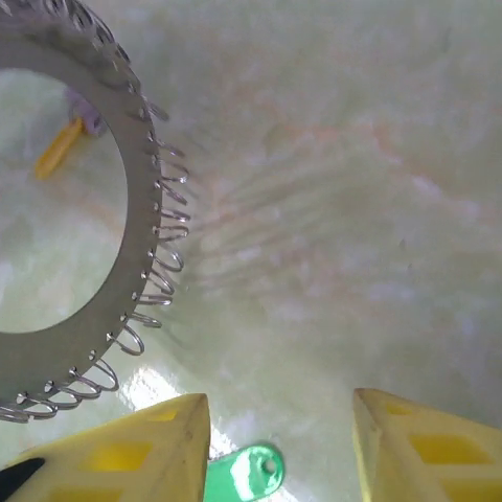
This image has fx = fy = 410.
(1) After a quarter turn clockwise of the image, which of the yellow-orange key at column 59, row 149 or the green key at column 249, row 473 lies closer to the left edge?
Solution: the green key
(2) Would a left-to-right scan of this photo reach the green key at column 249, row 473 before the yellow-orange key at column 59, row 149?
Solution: no
